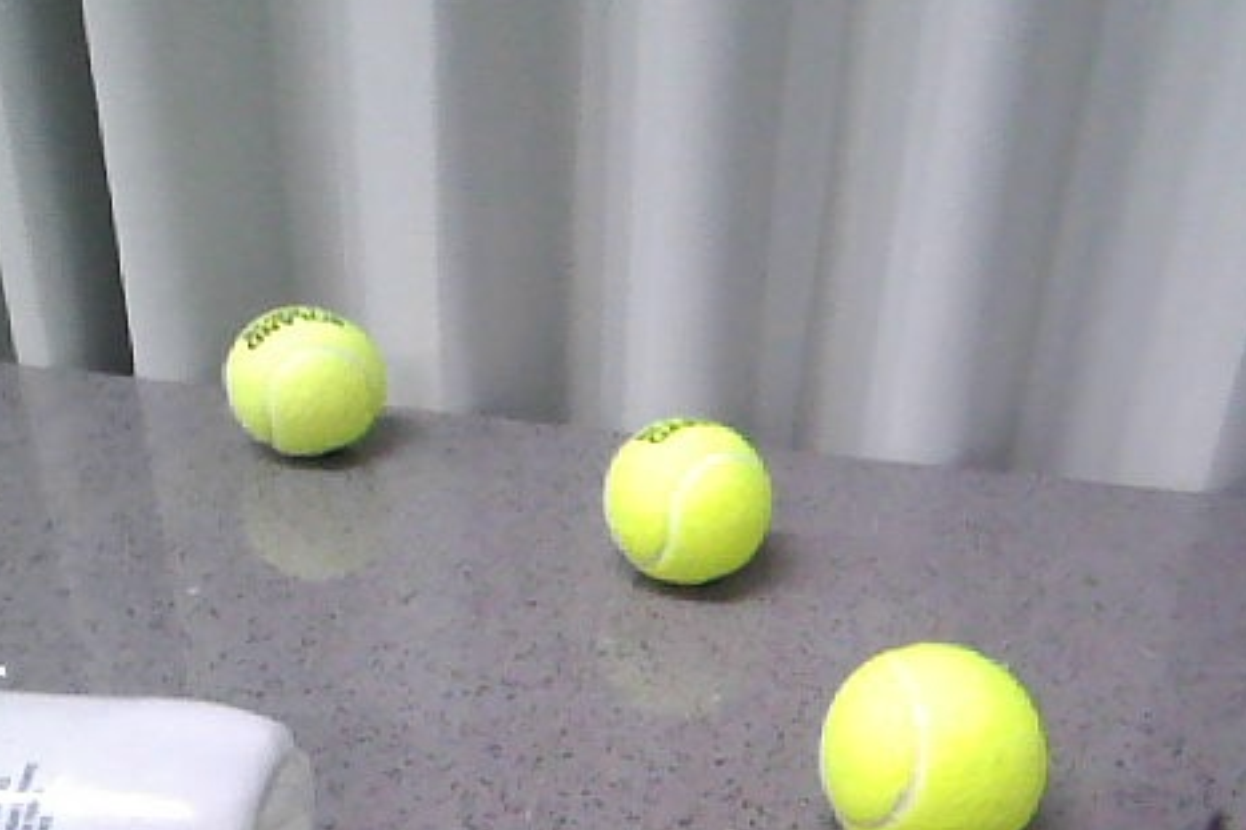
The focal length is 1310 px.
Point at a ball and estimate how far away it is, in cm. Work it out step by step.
Location: (929, 732)
Opposite edges: (820, 757), (1047, 757)
Apparent size = 1047 - 820 = 227 px
Actual size: about 6.6 cm
Distance = focal length * actual size / apparent size = 1310 * 6.6 / 227 = 38.1 cm
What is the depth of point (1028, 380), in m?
0.685
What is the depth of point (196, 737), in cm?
31.1
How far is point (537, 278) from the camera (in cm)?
67.1
